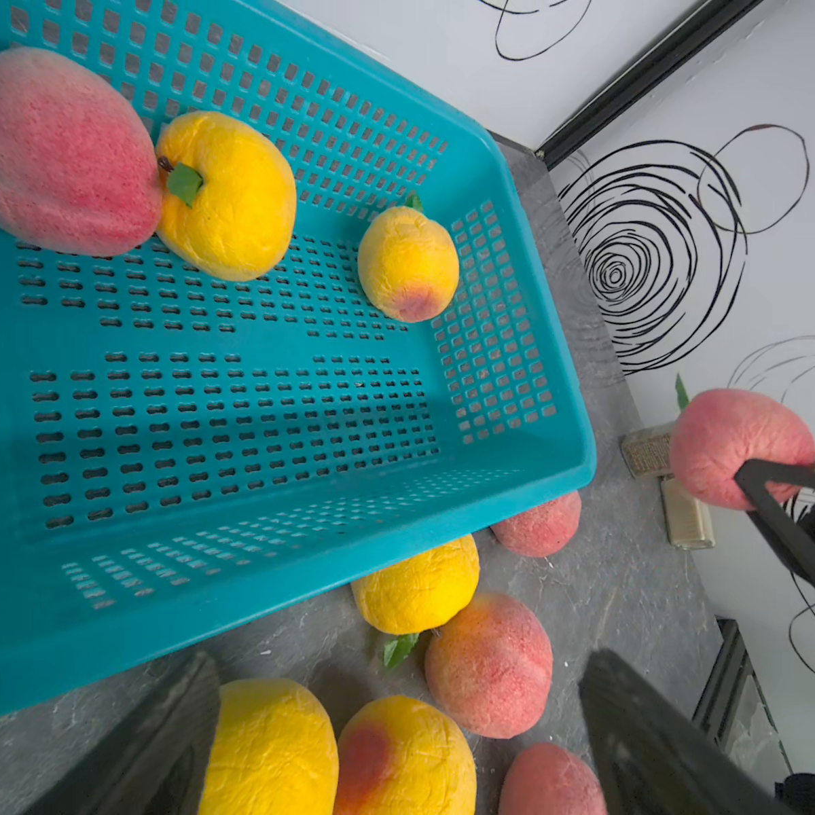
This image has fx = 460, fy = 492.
Would pulling the pink-red round toy peach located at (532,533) to the left bring it closer to the centre of the photo? Answer: yes
Would the pink-red round toy peach sit on the left once the photo is rotated through 180 degrees? Answer: yes
If the camera rolled a half turn around its lens axis, which side of the image would the basket located at (92,456) be on, left or right? Answer: right
